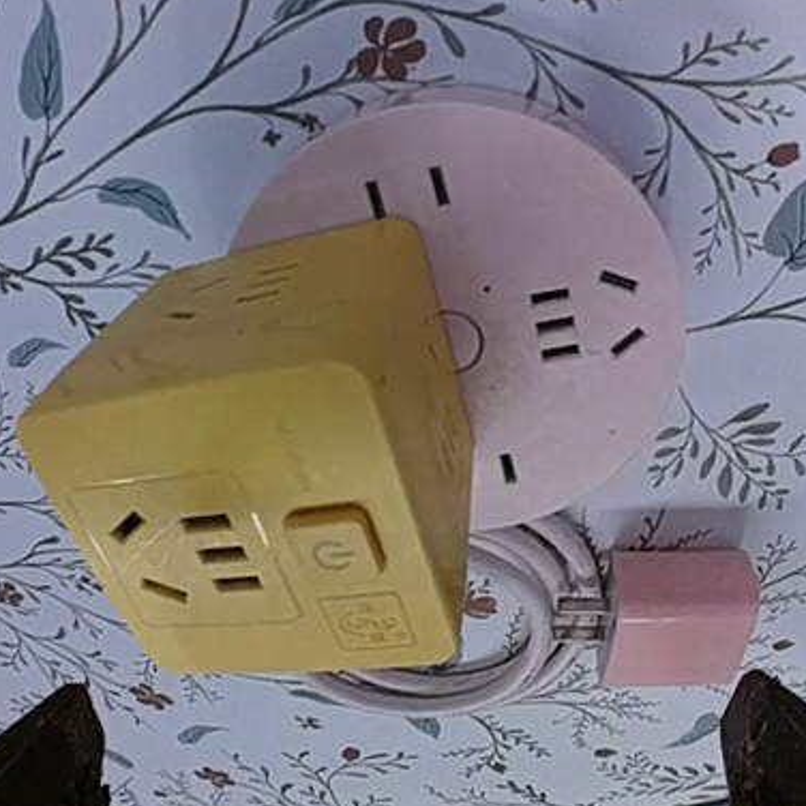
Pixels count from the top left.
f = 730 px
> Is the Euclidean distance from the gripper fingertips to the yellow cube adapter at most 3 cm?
No
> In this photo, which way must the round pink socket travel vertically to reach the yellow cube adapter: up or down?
down
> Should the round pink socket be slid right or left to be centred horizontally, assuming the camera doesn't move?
left
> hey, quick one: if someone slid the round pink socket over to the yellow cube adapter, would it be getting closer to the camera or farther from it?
closer
